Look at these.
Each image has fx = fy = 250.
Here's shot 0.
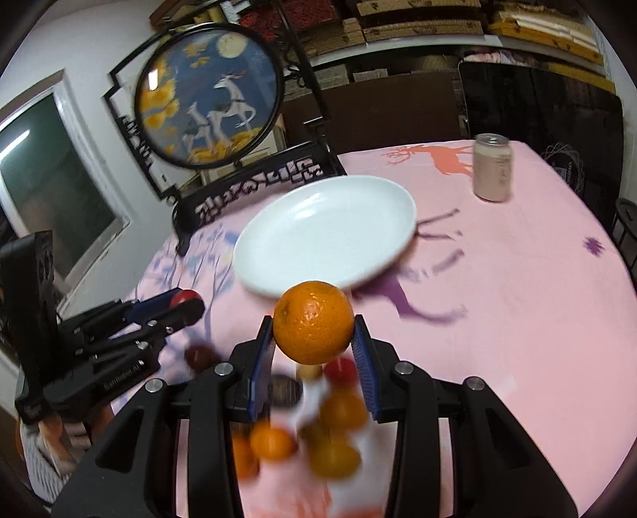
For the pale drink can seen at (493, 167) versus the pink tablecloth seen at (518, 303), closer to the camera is the pink tablecloth.
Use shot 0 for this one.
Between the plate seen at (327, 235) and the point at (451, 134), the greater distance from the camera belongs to the point at (451, 134).
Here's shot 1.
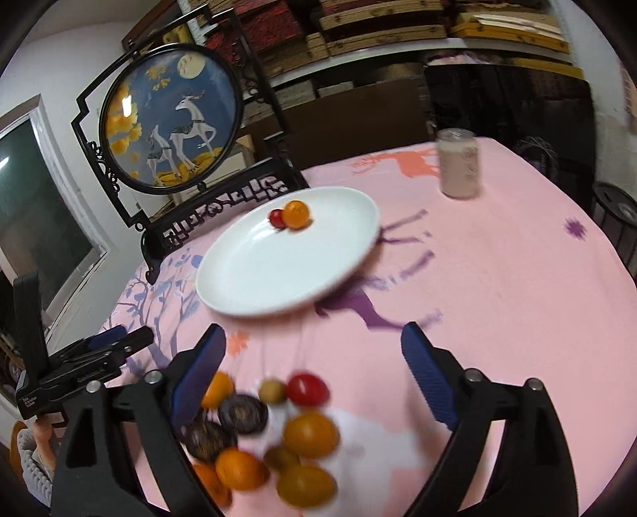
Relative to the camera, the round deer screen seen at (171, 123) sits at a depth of 34.9 centimetres.
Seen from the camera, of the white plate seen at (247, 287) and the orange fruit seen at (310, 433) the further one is the white plate.
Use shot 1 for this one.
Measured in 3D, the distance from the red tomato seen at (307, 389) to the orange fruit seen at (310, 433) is 3.8 centimetres.
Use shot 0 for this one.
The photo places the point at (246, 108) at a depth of 38.2 centimetres.
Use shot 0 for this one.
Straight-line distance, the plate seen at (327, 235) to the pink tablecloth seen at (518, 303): 26.0 centimetres.
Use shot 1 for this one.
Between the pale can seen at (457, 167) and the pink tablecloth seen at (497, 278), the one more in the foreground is the pink tablecloth.
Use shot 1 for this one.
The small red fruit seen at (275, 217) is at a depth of 37.5 centimetres.
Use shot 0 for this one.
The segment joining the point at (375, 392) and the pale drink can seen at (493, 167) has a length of 33.3 centimetres.
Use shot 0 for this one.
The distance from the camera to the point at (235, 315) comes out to 29.3 centimetres.
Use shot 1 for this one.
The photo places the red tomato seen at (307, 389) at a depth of 16.1 centimetres.
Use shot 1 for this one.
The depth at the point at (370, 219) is 28.7 centimetres.
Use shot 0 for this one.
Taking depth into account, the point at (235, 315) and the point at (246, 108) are 36.5 centimetres apart.
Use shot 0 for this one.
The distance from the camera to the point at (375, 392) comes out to 6.8 centimetres.
